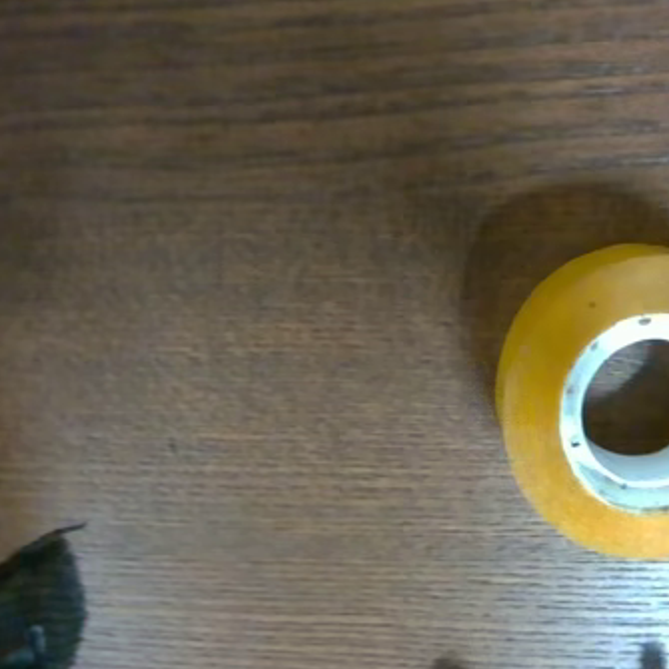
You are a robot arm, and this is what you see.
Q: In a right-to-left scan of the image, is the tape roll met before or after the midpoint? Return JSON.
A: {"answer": "before"}
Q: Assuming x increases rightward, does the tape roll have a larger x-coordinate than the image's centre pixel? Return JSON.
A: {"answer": "yes"}
